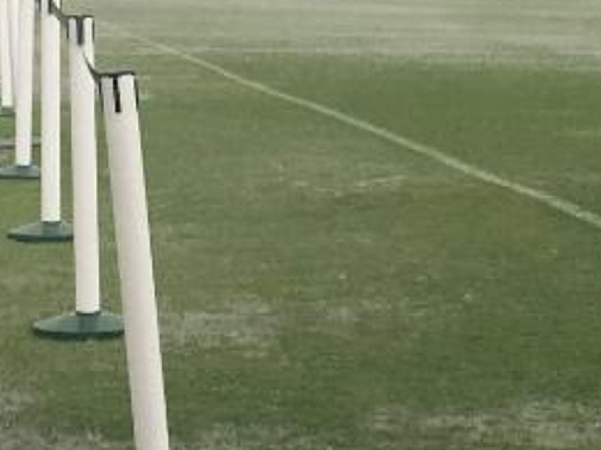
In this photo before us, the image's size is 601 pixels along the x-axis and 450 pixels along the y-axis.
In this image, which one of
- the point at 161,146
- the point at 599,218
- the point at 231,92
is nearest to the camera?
the point at 599,218

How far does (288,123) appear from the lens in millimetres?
17744

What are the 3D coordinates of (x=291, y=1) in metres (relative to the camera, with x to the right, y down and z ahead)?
(-0.21, -5.10, 52.05)

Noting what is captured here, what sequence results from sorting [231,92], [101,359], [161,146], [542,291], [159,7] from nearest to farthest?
1. [101,359]
2. [542,291]
3. [161,146]
4. [231,92]
5. [159,7]

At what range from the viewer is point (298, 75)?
2387cm

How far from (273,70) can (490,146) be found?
9.08 meters

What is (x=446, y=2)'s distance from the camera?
55.0 metres

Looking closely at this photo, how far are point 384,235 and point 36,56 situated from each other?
18.3 meters

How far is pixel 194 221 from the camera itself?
38.2ft

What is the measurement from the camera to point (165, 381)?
7498 millimetres

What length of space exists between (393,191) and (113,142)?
7003 mm

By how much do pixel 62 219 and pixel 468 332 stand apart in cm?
364

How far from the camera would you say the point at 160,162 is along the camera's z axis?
1466 cm

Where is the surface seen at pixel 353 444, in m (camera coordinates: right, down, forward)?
(0.15, 0.63, 6.55)

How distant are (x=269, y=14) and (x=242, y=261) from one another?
32.8 m

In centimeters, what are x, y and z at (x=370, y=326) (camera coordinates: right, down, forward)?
(26, 38, 853)

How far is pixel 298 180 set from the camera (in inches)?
536

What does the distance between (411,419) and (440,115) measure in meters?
11.8

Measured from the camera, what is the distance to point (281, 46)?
29.9 metres

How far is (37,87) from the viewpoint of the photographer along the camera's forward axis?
22.0 metres

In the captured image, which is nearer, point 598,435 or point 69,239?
point 598,435

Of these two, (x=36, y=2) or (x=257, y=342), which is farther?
(x=36, y=2)
